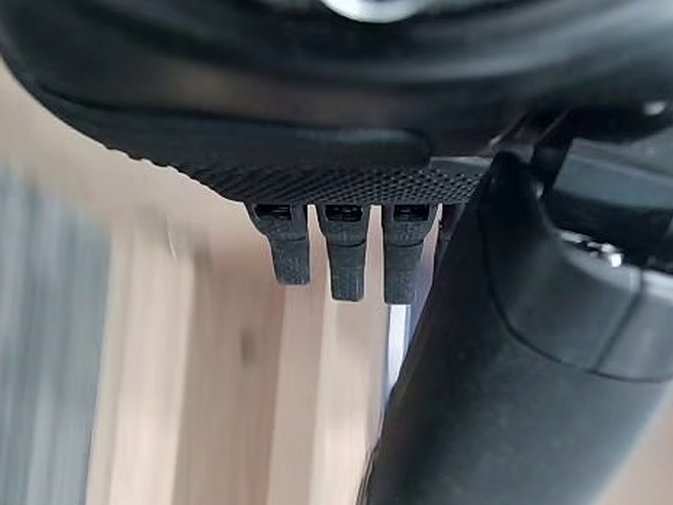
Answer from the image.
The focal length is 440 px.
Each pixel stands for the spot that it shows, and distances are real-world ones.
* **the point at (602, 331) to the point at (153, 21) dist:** 6.7cm
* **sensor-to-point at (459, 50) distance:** 5.1cm
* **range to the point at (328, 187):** 8.8cm
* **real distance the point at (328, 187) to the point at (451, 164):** 2.5cm
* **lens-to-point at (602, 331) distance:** 5.1cm
